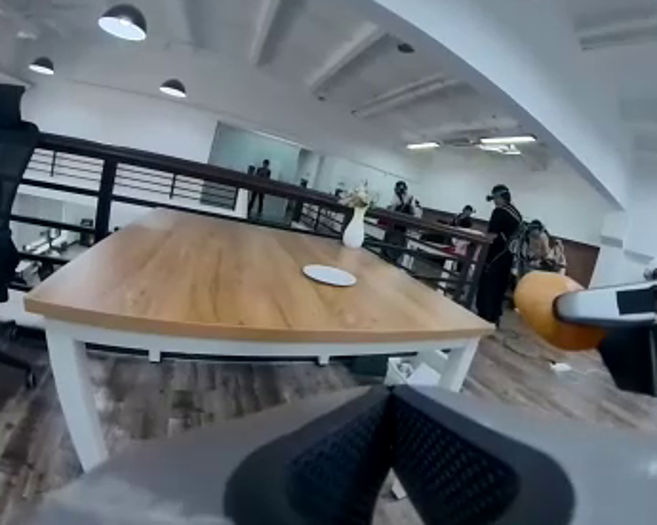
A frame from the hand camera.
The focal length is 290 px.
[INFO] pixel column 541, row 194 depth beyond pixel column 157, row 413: 11 ft
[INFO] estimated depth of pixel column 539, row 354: 8 ft
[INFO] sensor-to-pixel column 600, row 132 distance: 8 ft
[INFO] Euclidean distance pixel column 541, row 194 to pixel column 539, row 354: 11 ft
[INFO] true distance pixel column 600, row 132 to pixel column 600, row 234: 7 ft
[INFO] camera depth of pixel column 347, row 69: 14 ft
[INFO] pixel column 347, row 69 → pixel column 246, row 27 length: 6 ft
